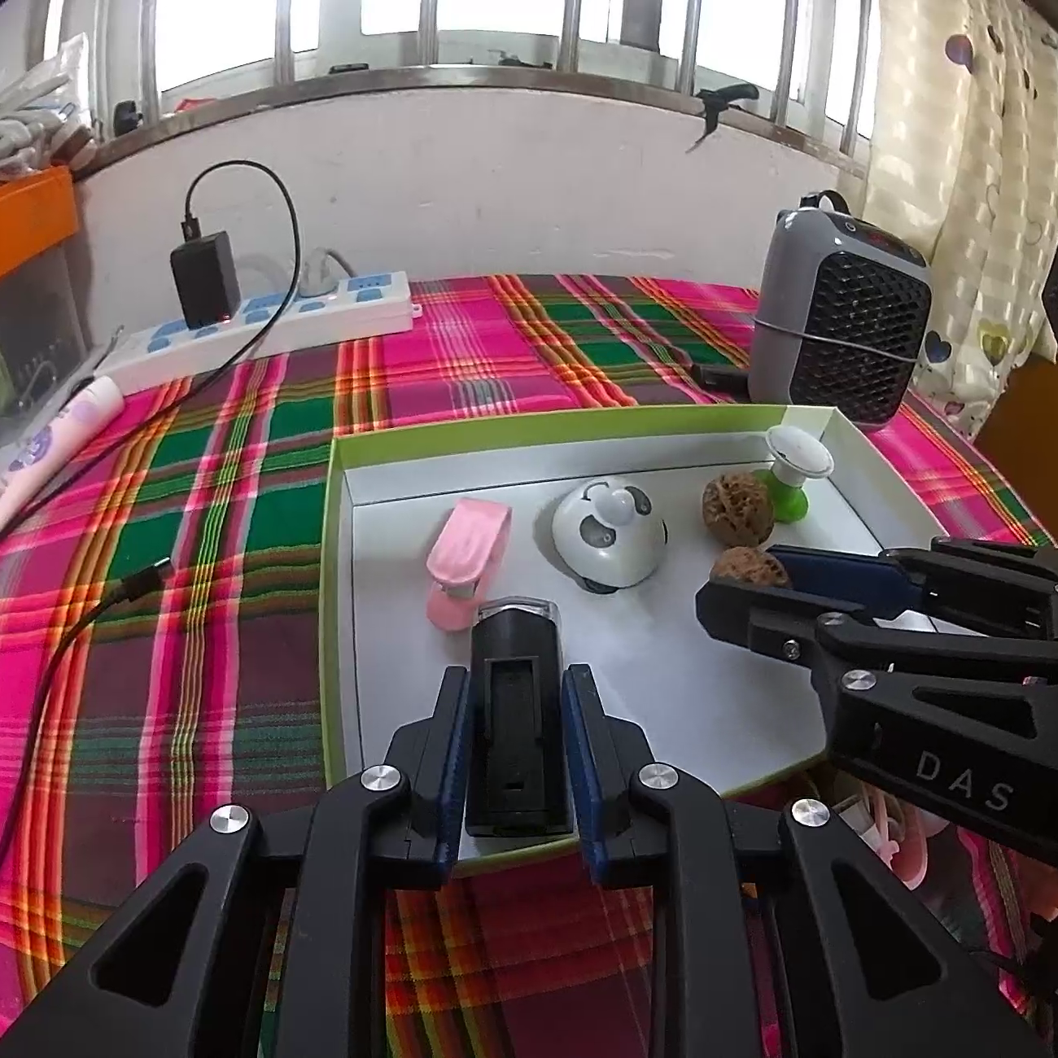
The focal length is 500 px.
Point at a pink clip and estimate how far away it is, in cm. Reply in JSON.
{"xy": [464, 560], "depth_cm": 14.9}
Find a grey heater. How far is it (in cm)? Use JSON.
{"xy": [843, 291], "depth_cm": 18.9}
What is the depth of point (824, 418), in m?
0.215
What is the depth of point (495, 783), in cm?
10.1
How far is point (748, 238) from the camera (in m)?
0.479
